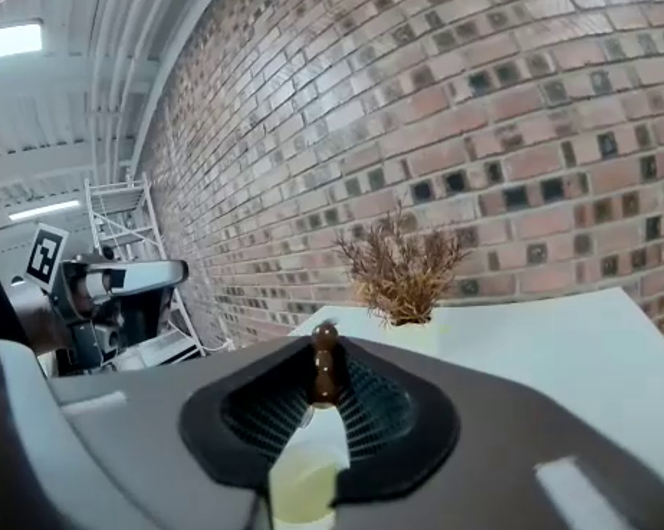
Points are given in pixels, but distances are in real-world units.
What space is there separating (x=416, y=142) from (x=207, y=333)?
81.61 inches

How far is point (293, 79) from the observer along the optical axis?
1.661 feet

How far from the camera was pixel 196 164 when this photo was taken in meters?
0.991

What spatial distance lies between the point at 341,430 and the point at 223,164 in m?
1.006

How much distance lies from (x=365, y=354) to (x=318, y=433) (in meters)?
0.297

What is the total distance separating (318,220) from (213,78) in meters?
0.878

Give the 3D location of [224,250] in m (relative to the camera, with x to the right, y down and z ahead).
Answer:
(-0.555, -0.065, 1.057)

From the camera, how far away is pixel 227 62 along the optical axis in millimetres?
622

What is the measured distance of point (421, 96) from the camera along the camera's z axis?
364 millimetres

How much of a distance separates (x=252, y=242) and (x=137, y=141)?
8.513ft

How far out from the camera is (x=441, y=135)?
37.8cm

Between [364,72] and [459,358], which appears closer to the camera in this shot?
[459,358]

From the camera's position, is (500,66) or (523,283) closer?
(500,66)

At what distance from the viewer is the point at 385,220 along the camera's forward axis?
1.715 ft

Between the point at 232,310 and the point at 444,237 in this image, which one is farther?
the point at 232,310

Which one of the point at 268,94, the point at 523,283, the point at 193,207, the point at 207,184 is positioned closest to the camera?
the point at 523,283

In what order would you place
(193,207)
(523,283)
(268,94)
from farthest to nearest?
(193,207), (268,94), (523,283)

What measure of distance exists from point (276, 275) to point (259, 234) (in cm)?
17.5

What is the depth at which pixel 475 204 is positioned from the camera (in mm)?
395

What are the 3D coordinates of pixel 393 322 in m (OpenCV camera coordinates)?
(0.109, 0.104, 0.383)

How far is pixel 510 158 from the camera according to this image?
32.2cm

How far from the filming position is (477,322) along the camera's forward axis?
0.410 metres

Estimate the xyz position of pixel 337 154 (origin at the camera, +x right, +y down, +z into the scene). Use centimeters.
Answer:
(1.5, -29.2, 52.7)
